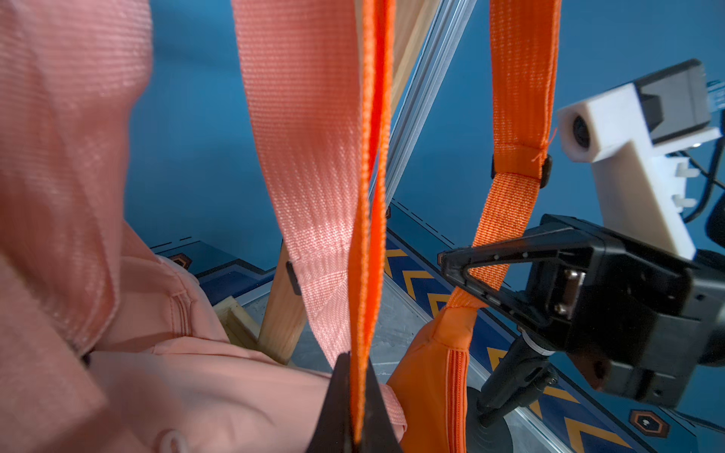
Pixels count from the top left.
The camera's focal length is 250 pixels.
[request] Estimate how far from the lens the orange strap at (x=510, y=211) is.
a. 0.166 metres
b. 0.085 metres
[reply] a
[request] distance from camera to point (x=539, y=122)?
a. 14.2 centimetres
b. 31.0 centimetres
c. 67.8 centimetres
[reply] a
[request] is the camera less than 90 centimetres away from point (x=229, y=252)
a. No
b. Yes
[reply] b
